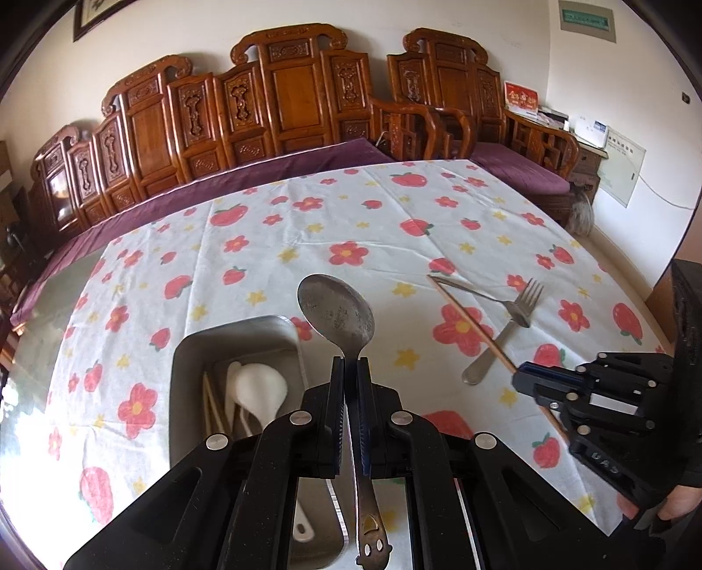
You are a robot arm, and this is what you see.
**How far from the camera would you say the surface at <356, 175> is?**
The depth is 56.3 centimetres.

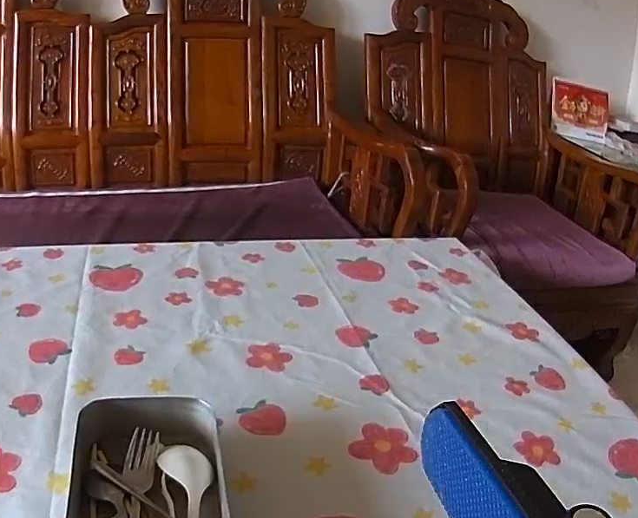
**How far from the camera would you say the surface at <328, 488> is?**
The depth is 46.1 centimetres.

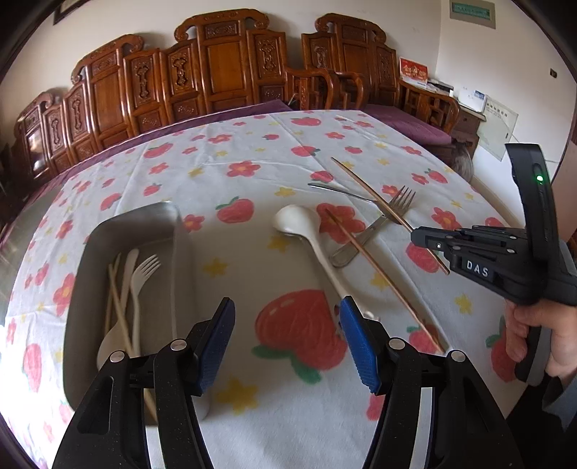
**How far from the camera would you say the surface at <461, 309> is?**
The depth is 17.9 centimetres.

